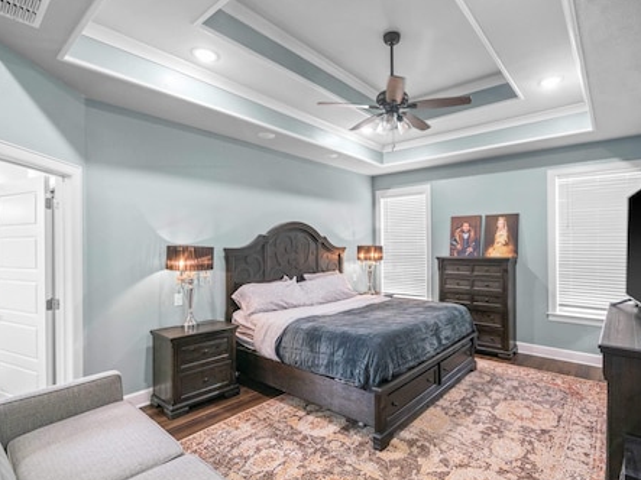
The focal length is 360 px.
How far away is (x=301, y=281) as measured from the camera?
15.5ft

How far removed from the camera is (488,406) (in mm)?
2956

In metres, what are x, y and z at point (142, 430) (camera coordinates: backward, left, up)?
(-1.87, 0.88, -0.96)

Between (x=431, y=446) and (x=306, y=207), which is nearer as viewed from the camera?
(x=431, y=446)

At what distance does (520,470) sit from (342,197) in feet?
14.2

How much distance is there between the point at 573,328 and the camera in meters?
4.06

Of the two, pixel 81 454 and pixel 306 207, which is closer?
pixel 81 454

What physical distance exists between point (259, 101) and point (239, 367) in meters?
2.75

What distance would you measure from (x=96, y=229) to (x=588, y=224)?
518 centimetres

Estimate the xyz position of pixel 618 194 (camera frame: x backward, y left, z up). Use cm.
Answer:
(-381, -345, 52)

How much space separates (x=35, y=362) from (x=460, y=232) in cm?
487

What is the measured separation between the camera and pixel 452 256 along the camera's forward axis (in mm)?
4998

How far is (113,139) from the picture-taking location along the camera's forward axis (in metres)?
3.40

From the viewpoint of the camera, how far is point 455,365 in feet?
11.5

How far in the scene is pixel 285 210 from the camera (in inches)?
192

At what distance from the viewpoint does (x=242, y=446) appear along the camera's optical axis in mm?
2592

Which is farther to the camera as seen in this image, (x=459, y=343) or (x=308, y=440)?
(x=459, y=343)

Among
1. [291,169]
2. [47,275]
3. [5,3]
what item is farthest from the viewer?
[291,169]

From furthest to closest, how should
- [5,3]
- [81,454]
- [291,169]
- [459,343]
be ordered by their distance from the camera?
1. [291,169]
2. [459,343]
3. [5,3]
4. [81,454]

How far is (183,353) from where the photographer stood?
10.5 feet

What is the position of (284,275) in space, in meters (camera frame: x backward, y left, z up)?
(-4.69, 0.43, -0.47)

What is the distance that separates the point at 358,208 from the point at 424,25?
3.50 metres

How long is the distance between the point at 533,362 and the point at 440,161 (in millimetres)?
2944
